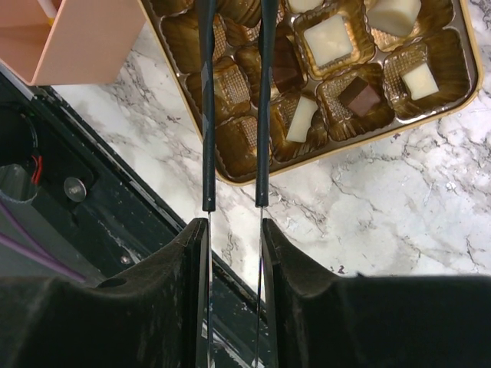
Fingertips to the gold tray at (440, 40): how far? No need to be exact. The gold tray is located 0.17m from the end effector's fingertips.
